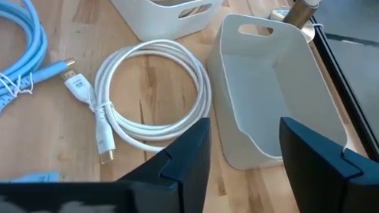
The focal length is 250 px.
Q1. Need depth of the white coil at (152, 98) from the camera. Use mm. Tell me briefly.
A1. 310 mm, roughly.

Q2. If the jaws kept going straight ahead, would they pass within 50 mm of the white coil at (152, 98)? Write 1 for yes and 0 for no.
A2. 0

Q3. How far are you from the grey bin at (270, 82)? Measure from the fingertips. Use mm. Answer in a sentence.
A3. The grey bin at (270, 82) is 307 mm away.

